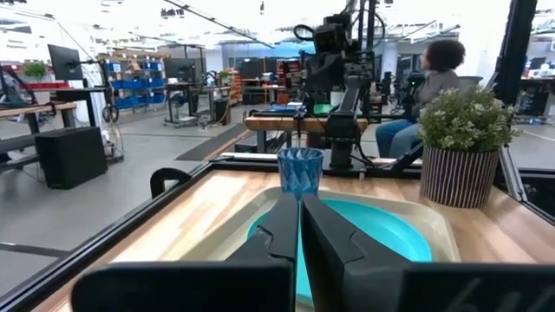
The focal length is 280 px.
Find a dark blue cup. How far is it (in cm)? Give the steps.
Position in the image: (303, 156)
Edge pixels: (279, 173), (321, 173)
Size in the image = 321 - 279 = 42 px
Actual size ≈ 7.9 cm
Distance from the camera = focal length × actual size / size in the image = 280 × 7.9 / 42 = 52.7 cm
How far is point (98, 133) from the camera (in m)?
2.897
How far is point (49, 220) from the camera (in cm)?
207.2
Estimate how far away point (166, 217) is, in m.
0.528
